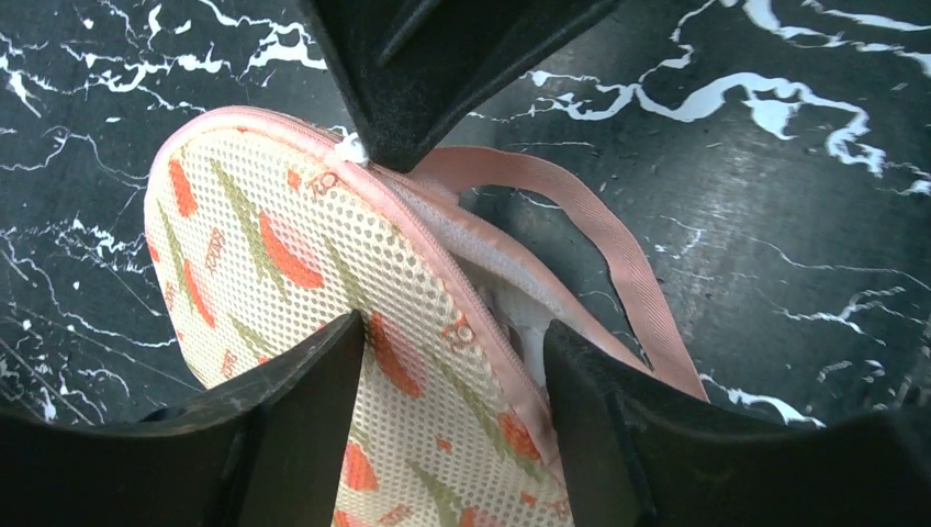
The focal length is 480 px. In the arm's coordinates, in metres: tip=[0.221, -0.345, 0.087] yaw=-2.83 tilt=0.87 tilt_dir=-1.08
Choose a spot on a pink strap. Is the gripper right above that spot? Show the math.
Pink strap: pixel (615, 247)
Going straight down, the gripper lands at: (450, 327)
Gap right in the picture ≈ 0.056 m
Gap up in the picture ≈ 0.027 m
Picture right, in the arm's axes = (cos(yaw), sin(yaw)) = (cos(-2.83), sin(-2.83)) = (-0.952, -0.307)
Picture up, in the arm's axes = (-sin(yaw), cos(yaw)) = (0.307, -0.952)
Move = gap right * picture right + gap up * picture up = 0.056 * (-0.952, -0.307) + 0.027 * (0.307, -0.952) = (-0.045, -0.043) m
Goal = tip + move = (0.221, -0.345) + (-0.045, -0.043) = (0.176, -0.388) m
Length of the move = sqrt((-0.045)^2 + (-0.043)^2) = 0.062 m
Lined up (within 0.02 m)? 0.062 >= 0.02, so no
